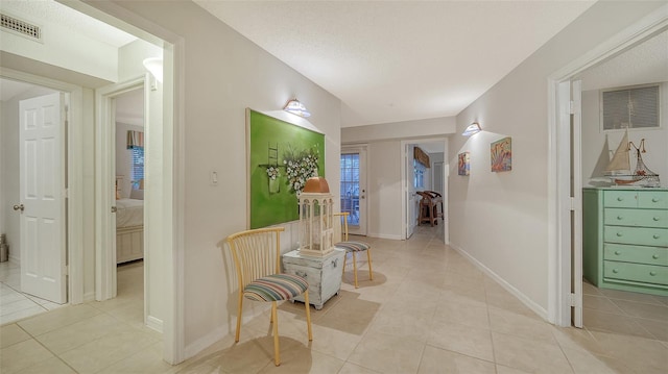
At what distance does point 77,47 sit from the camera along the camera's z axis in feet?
7.41

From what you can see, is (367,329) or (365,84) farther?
(365,84)

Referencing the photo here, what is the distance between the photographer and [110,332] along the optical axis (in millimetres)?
2049

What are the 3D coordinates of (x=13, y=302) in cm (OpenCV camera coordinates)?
(-316, 114, 253)

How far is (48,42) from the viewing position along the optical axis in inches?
82.5

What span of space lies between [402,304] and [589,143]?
3.28m

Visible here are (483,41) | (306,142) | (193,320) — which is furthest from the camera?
(306,142)

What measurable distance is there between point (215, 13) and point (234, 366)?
2.49 m

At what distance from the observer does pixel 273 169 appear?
251 centimetres

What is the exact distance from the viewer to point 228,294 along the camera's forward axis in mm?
2053

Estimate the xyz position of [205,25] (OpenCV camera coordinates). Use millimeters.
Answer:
(-944, -1185, 1887)

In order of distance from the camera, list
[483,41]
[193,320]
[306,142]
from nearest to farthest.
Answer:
[193,320] < [483,41] < [306,142]

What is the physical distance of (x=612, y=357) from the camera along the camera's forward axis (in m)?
1.74

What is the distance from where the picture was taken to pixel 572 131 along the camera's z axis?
2111 millimetres

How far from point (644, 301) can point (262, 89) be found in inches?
170

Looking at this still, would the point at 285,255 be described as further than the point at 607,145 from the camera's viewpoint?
No

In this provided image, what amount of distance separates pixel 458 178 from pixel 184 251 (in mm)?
4404

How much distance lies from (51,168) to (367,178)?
4.93 metres

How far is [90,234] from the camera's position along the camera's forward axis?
260 cm

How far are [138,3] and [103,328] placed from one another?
243 cm

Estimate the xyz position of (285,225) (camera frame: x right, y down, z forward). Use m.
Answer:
(-0.53, 0.42, 2.79)

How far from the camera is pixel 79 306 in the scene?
248 cm
